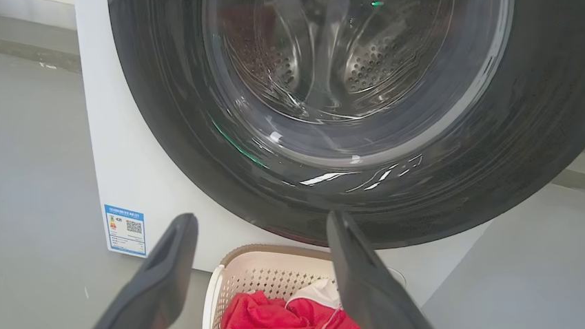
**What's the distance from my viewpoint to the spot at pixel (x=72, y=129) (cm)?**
About 82.8 centimetres.

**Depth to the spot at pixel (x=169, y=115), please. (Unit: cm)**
Maybe 40.6 centimetres.

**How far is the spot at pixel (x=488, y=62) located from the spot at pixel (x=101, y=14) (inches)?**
Roughly 17.3 inches.

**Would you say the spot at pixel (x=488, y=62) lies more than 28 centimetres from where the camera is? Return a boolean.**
true

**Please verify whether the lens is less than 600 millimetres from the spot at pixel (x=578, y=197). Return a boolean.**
false

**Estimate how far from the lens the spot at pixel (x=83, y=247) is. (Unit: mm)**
Approximately 576 millimetres.

